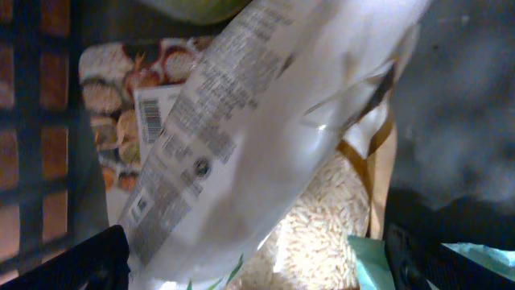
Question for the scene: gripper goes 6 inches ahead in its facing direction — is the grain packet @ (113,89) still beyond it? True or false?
false
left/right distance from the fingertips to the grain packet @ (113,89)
left 2.9 inches
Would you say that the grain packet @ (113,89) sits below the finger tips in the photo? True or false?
false
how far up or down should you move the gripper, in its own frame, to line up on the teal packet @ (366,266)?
down 0.5 inches
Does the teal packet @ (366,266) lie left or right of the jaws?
right
